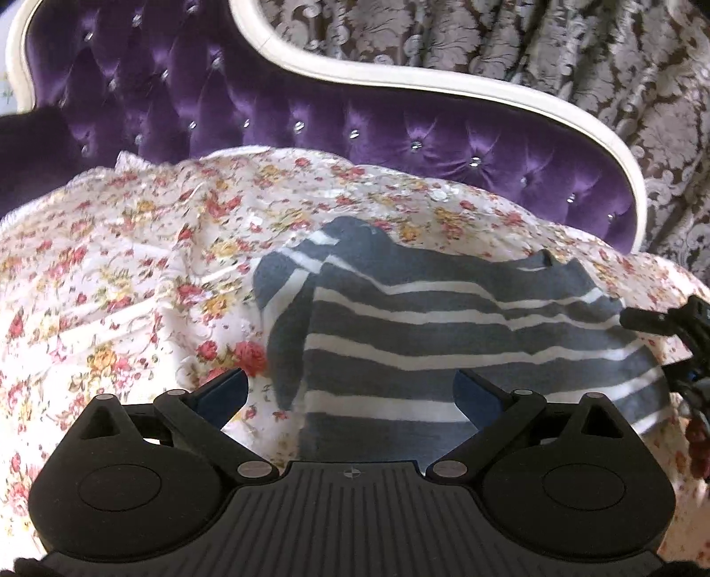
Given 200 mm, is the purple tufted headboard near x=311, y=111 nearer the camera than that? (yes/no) no
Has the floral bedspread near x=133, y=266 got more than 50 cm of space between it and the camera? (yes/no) no
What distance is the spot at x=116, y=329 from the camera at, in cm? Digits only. 20.3
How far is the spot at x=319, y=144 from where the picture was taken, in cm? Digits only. 47.8
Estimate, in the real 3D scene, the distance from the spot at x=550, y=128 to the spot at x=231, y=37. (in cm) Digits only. 52.9
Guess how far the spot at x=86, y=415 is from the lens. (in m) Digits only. 0.068
